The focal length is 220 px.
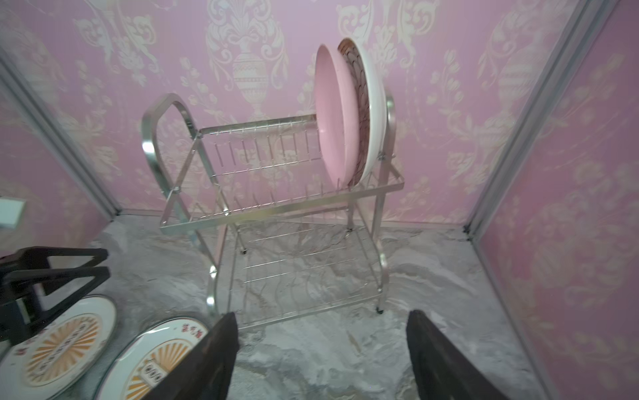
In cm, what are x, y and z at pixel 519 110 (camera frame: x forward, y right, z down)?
(48.2, 42.5, -17.0)

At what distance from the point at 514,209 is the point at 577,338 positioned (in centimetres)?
25.3

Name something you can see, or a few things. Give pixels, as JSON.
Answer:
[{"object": "dish rack", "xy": [276, 209]}]

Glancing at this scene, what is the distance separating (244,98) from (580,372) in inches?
31.78

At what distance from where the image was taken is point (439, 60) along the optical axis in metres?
0.44

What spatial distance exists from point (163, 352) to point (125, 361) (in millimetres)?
64

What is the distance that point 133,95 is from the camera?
55.1cm

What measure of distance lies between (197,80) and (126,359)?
55.8 centimetres

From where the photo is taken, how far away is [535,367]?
421 mm

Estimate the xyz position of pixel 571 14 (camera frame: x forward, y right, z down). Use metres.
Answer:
(0.379, 0.424, -0.287)

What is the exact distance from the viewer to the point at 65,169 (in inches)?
26.45

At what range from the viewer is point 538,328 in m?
0.46

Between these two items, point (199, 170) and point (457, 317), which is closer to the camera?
point (457, 317)

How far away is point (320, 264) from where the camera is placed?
0.59m

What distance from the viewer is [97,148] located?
26.02 inches

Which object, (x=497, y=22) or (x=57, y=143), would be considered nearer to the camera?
(x=497, y=22)

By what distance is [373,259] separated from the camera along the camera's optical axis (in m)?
0.59

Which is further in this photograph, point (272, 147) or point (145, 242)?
point (145, 242)
